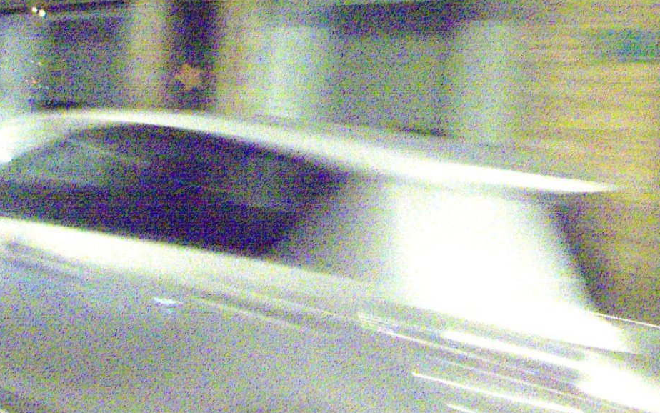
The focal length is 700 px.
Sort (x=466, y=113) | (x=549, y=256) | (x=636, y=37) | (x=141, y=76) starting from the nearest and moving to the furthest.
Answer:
(x=549, y=256), (x=636, y=37), (x=466, y=113), (x=141, y=76)

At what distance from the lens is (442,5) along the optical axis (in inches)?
266

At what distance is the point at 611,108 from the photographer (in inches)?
215

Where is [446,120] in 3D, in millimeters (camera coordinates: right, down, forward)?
(1087, -785, 6675)

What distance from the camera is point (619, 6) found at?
5.44m

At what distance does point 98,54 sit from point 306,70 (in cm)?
337

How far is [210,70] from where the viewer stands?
335 inches

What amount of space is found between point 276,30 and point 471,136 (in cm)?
246

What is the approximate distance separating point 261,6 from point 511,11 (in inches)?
97.9

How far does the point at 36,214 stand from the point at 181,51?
5.25 meters

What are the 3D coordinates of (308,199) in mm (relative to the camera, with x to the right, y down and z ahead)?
(-68, -22, 2222)

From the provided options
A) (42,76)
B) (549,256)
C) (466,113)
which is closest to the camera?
(549,256)

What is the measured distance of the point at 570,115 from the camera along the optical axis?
560 cm

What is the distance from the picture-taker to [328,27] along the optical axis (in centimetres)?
732

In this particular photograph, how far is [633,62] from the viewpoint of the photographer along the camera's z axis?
5.39m

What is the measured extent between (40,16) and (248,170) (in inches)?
316

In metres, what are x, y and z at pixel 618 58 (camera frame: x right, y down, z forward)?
(2.18, -1.08, 5.43)

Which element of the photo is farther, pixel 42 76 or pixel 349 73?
pixel 42 76

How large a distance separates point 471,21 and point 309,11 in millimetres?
1715

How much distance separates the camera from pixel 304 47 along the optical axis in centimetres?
731

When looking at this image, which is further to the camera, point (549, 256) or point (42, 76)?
point (42, 76)

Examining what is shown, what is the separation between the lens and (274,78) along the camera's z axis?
7534 mm

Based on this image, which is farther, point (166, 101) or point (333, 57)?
point (166, 101)
